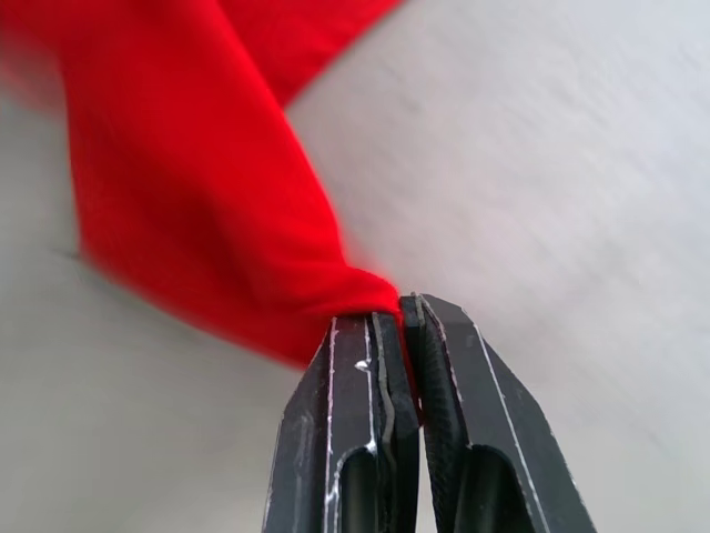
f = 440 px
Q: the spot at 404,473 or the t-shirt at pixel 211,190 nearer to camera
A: The spot at 404,473
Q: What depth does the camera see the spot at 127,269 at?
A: Approx. 10.6cm
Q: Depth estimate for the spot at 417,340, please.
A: Approx. 8.0cm
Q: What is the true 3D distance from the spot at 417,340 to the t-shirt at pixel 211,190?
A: Approx. 5.5cm
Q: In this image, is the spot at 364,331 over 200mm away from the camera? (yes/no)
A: No
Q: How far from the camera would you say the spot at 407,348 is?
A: Approx. 8.1cm
